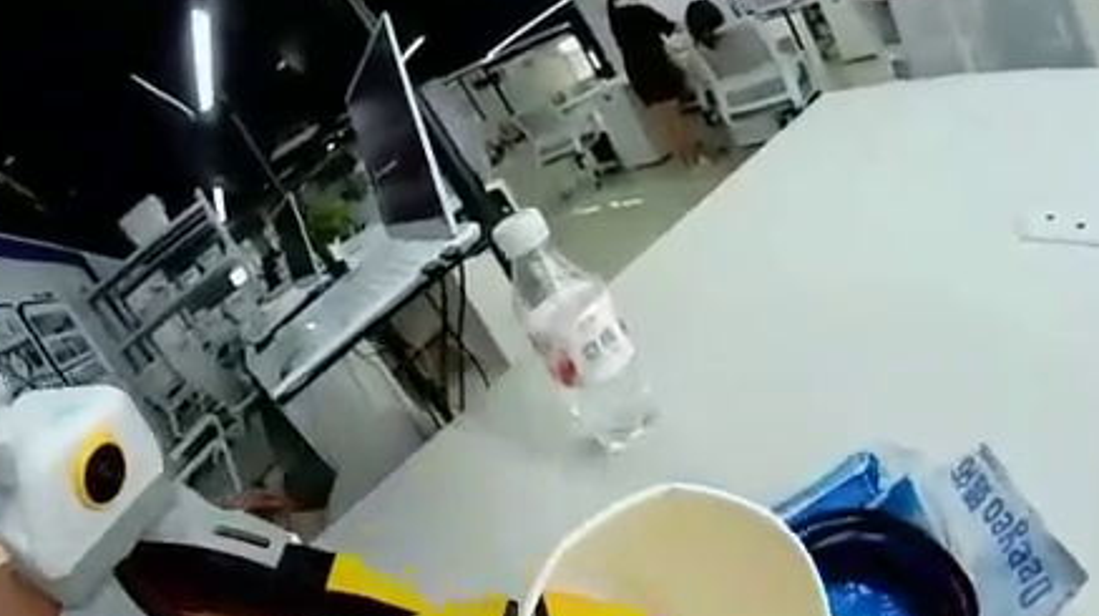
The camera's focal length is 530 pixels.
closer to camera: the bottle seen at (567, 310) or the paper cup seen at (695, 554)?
the paper cup
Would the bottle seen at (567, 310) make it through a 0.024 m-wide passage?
no
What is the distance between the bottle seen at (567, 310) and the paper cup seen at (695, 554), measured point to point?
about 8.6 in
